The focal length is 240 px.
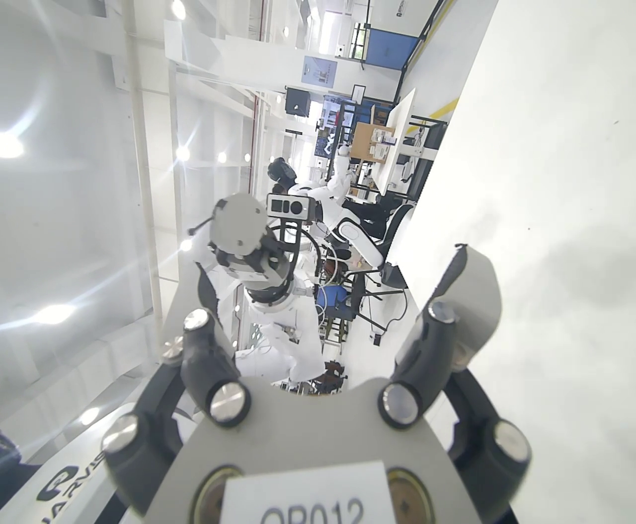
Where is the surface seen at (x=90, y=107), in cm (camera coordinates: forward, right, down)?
(242.4, -257.2, -159.9)

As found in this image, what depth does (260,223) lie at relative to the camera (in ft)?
0.706

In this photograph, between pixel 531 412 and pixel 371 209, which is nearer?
pixel 531 412

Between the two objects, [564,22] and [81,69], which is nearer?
[564,22]

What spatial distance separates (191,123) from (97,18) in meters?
1.539

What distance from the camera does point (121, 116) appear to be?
2804mm

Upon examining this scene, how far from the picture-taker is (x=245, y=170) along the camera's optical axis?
5592mm

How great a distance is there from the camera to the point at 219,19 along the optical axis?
138.50 inches

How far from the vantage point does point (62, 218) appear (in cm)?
244.5

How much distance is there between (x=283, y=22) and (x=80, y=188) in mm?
5045

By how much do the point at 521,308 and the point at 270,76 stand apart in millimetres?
5257

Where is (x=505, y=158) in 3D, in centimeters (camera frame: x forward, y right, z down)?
(27.8, 22.9, -11.7)

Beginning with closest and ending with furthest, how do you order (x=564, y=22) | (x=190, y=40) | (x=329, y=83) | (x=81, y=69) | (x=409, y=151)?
(x=564, y=22) < (x=409, y=151) < (x=81, y=69) < (x=190, y=40) < (x=329, y=83)

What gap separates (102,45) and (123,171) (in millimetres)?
1353

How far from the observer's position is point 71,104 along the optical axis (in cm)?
224.3

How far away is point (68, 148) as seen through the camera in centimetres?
232.0

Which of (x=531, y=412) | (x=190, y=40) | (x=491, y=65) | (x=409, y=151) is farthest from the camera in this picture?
(x=190, y=40)

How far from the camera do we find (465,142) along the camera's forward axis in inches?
15.18

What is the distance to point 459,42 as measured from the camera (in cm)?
222.2

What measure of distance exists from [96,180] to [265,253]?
3.767m

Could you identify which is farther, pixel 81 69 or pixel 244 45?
pixel 244 45

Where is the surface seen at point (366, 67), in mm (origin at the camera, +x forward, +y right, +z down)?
(4704, 953, -3905)

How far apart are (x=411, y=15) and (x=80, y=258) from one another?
19.086ft
